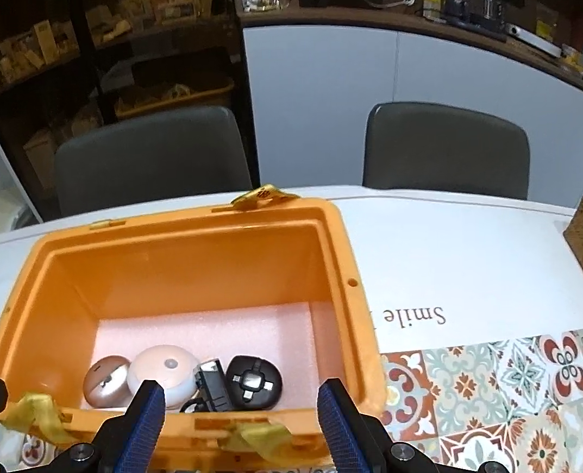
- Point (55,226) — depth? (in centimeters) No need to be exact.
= 51
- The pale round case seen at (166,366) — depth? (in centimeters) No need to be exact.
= 27
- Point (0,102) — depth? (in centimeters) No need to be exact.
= 74
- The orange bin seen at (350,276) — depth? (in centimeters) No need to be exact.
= 23
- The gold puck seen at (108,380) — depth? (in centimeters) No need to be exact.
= 27
